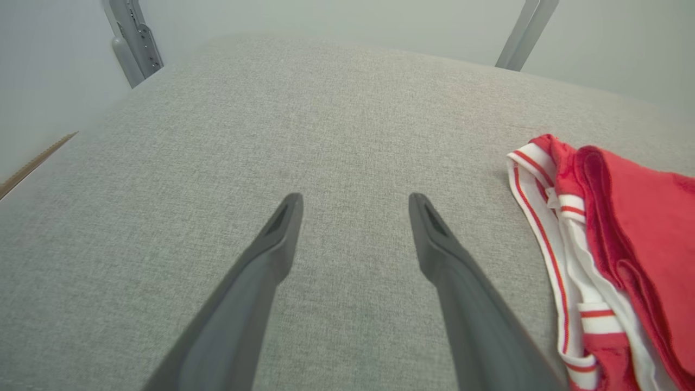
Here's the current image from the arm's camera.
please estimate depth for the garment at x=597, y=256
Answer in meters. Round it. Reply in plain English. Seen from the camera, the garment at x=597, y=256 lies at a depth of 0.16 m.
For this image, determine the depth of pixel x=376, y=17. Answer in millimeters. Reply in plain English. Relative to the camera, pixel x=376, y=17 sits at a depth of 650 mm.
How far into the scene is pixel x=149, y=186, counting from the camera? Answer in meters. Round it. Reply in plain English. Measured from the camera, pixel x=149, y=186 is 0.19 m away.
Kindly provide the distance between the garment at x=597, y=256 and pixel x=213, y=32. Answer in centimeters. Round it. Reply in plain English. Measured in 3D, the distance from the garment at x=597, y=256 to pixel x=213, y=32 is 89 cm.
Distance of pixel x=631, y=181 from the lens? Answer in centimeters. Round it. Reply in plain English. From the viewpoint of this photo, pixel x=631, y=181 is 18 cm away.
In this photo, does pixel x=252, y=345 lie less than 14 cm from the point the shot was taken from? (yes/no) Yes.
